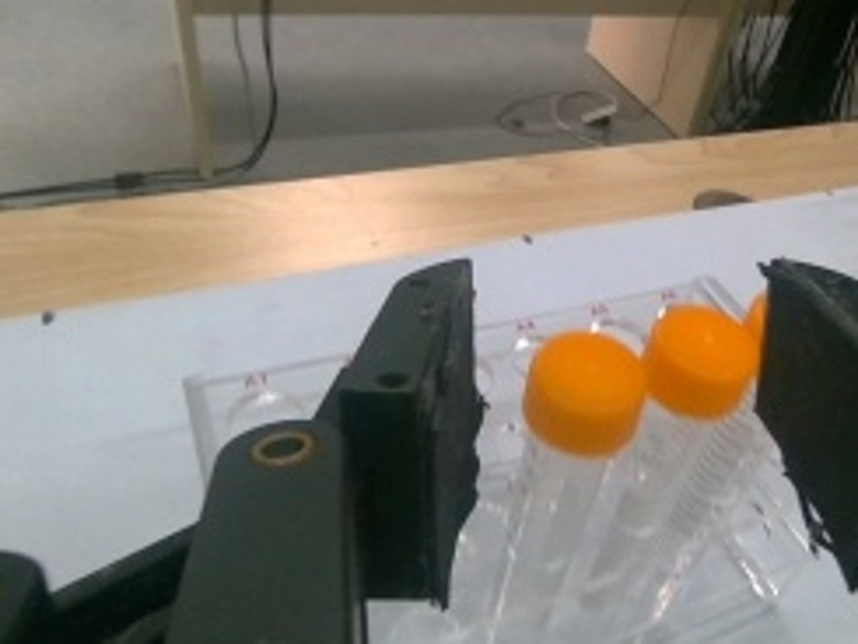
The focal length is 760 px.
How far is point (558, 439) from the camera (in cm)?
13.0
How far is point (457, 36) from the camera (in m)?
2.23
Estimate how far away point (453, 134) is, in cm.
178.1
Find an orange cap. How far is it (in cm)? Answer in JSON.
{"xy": [586, 376], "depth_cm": 13.0}
